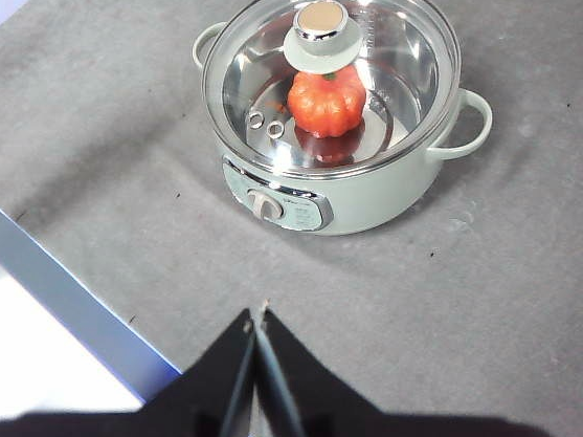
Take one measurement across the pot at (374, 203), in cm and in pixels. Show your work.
Actual size ≈ 23.6 cm
Opposite edges: (222, 157), (458, 44)
Size in pixels = sqrt((458 - 222)^2 + (157 - 44)^2) = 262 px
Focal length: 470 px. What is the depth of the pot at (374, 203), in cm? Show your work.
Distance = focal length * actual size / size in pixels = 470 * 23.6 / 262 = 42.3 cm
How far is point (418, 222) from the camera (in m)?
0.510
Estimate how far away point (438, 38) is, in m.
0.441
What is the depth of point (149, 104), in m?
0.652
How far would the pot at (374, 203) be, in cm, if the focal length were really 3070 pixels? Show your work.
Distance = focal length * actual size / size in pixels = 3070 * 23.6 / 262 = 276.5 cm
